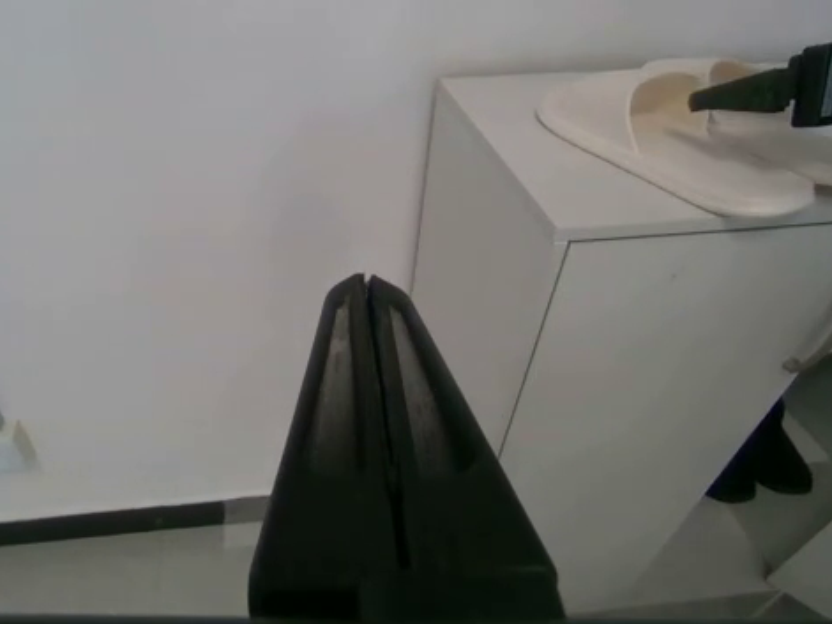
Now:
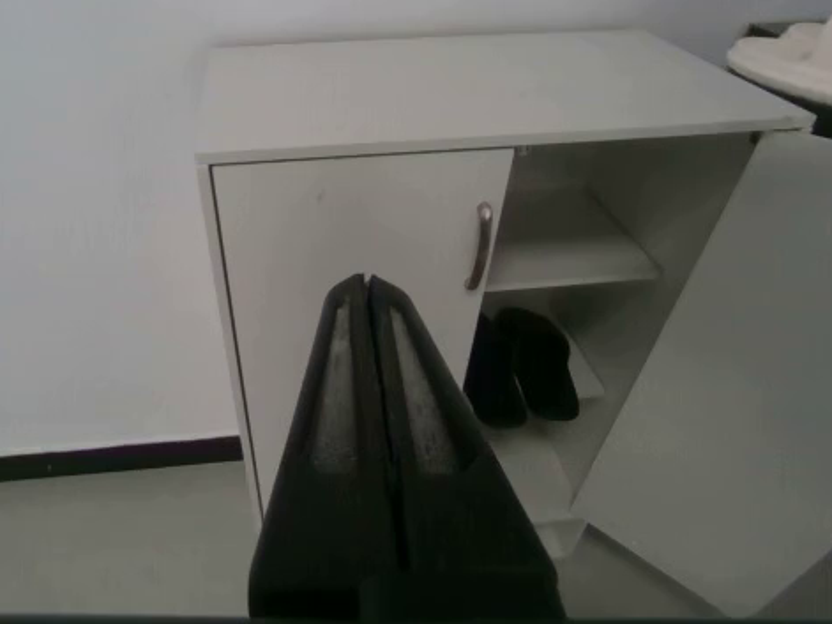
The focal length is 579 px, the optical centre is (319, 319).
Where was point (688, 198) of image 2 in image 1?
out of view
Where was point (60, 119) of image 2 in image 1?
[245, 155]
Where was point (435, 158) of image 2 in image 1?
[828, 227]
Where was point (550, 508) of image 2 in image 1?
[737, 572]
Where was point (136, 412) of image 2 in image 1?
[264, 463]
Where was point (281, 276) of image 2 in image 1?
[594, 363]
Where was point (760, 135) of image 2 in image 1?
out of view
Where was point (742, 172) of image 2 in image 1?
out of view
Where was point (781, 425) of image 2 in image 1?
out of view
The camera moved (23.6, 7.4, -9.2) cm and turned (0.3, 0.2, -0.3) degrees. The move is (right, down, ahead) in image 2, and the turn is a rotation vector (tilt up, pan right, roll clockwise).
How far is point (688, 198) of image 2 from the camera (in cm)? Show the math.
Match in image 1: out of view, so can't triangulate
Depth ≈ 63.2 cm
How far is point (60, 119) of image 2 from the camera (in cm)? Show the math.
Match in image 1: (245, 155)
Lens distortion: small
With the camera's turn undone = (245, 155) rotated by (-0.3, -0.2, 0.3) degrees = (244, 158)
Parallax in x = 244 − 60 = 184 px
Pixels from centre = 244 − 319 = -75 px
Depth = (focal length × move right − pixels from centre × move ahead) / parallax = (579 × 23.6 − (-75) × (-9.2)) / 184 = (13664.4 − 690) / 184 = 12974.4 / 184 = 70.5 cm
